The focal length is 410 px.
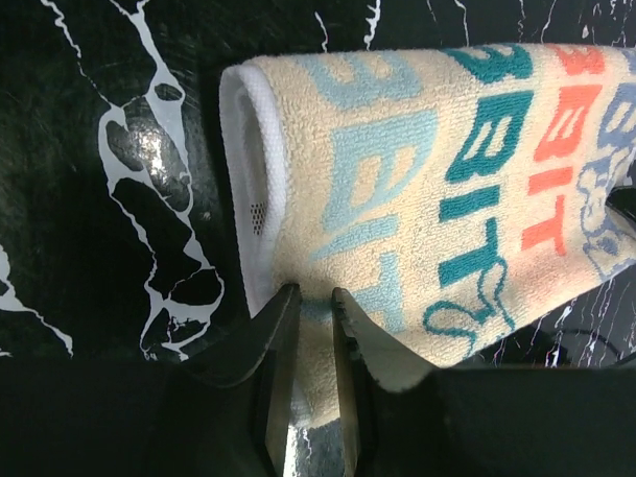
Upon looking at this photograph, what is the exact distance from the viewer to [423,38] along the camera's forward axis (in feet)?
0.53

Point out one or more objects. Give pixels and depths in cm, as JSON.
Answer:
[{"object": "towel", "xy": [421, 182], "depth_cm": 14.9}]

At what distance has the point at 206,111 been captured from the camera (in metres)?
0.12

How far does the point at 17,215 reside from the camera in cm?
10.3

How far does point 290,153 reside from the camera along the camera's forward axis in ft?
0.35

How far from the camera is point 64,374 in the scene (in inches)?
1.29

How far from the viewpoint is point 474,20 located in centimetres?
17.4

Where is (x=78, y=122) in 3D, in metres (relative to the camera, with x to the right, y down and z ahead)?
(-0.062, -0.030, 0.106)

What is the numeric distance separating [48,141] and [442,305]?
0.15 metres

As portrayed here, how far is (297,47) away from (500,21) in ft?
0.35

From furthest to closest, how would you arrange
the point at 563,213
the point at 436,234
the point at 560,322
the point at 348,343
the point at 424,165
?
the point at 560,322
the point at 563,213
the point at 436,234
the point at 424,165
the point at 348,343

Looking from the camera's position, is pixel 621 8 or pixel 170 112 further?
pixel 621 8

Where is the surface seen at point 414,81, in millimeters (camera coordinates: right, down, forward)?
(30, -49, 129)

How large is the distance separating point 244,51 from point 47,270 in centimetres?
8.5

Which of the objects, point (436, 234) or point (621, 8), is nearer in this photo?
point (436, 234)

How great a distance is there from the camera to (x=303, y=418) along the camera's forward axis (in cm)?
13.4

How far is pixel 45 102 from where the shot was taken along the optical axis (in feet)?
0.33

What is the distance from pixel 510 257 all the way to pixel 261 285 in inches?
5.09
